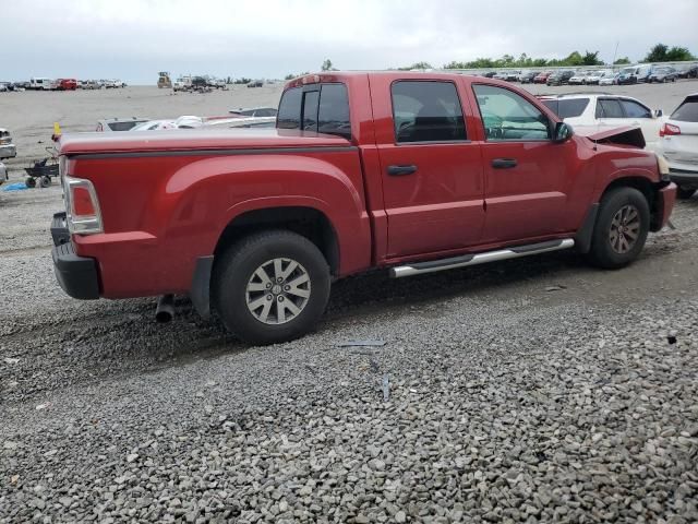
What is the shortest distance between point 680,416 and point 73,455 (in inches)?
124

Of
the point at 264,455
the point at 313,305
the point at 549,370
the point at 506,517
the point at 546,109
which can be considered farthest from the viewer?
the point at 546,109

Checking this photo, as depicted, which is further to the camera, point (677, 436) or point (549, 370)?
point (549, 370)

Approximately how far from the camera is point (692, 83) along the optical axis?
46.8 m

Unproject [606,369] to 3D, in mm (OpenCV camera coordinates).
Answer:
(1603, 668, 3570)

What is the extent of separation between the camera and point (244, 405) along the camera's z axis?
3311 millimetres

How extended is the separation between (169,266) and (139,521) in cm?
174

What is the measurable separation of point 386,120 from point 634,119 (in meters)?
8.97

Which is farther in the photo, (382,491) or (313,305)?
(313,305)

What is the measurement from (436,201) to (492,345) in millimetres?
1303

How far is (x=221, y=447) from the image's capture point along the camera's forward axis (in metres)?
2.93

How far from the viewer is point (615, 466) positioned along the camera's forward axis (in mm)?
2658

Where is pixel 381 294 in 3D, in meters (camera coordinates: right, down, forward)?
(0.31, 0.31, 5.45)

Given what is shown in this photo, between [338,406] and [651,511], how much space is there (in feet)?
5.27

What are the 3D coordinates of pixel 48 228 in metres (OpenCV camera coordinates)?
(-4.68, -0.52, 8.95)

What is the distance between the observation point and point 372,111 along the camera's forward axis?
14.5 feet

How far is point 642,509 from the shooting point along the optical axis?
2408mm

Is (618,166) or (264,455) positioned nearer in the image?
(264,455)

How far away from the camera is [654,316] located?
4516mm

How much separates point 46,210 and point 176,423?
9.07 metres

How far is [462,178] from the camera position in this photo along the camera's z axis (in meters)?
4.78

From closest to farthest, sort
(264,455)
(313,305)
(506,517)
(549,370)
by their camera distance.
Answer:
(506,517) < (264,455) < (549,370) < (313,305)

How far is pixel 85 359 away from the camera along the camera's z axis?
13.8ft
